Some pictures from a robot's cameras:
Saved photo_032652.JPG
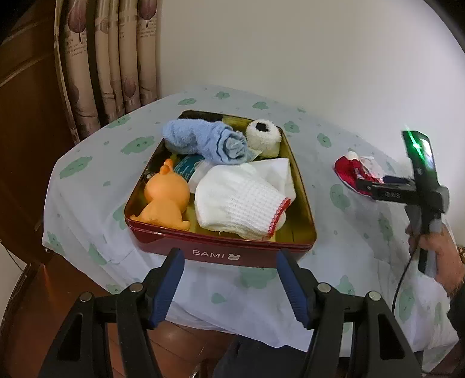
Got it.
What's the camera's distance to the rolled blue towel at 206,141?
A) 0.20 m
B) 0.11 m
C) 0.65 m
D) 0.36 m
A)
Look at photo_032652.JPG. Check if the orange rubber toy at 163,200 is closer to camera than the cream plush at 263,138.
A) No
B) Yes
B)
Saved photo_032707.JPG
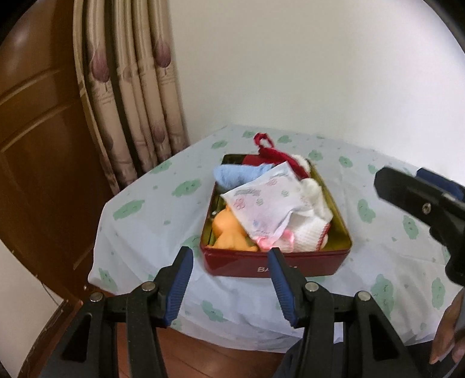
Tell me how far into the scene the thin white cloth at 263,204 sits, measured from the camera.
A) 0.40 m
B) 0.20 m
B)
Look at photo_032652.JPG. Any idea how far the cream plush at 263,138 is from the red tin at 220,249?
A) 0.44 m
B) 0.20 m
B)
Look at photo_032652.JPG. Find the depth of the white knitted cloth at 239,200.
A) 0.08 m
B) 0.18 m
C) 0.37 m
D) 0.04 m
B)
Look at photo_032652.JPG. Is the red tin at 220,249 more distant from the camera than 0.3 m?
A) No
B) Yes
A)
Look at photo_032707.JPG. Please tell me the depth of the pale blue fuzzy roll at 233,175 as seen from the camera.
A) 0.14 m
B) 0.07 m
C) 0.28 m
C)
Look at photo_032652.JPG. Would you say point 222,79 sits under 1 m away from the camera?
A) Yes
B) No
A)
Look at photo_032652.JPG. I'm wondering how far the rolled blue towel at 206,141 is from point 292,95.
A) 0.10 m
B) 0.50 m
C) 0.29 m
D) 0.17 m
B)
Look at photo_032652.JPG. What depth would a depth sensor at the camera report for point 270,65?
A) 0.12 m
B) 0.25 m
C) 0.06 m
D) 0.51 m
D)
